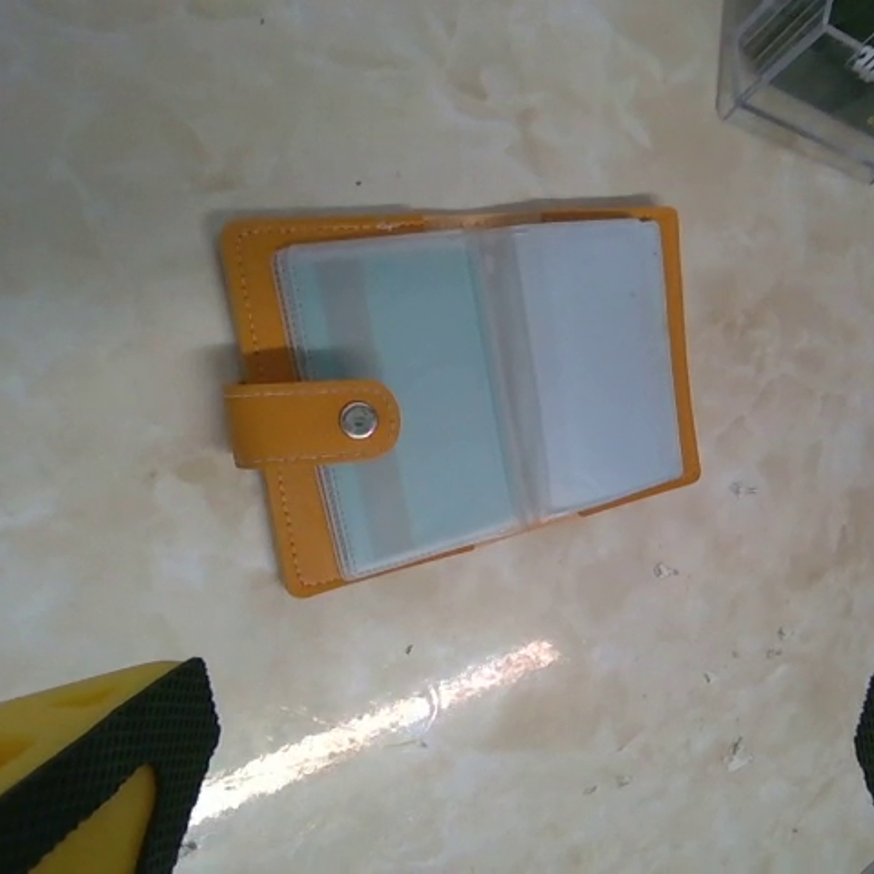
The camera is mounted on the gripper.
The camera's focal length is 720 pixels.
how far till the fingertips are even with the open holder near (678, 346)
18.5 cm

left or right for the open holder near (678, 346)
right

